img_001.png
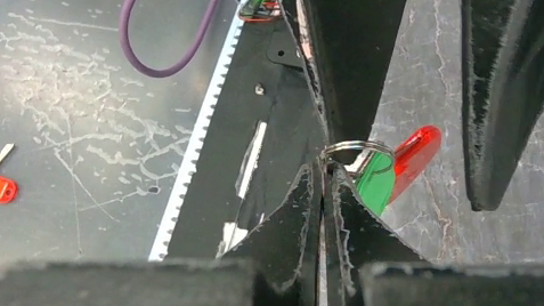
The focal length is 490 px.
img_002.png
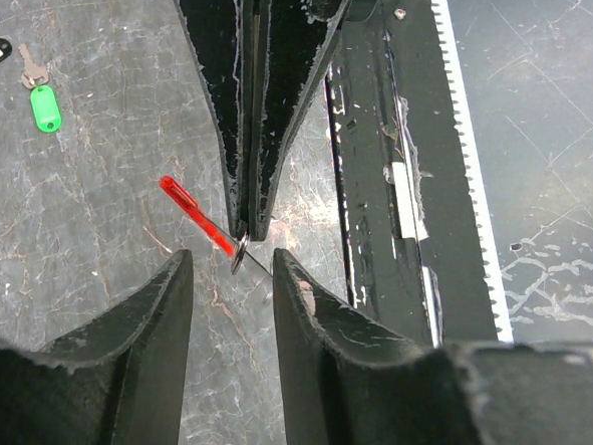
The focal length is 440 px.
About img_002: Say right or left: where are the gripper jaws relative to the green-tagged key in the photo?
right
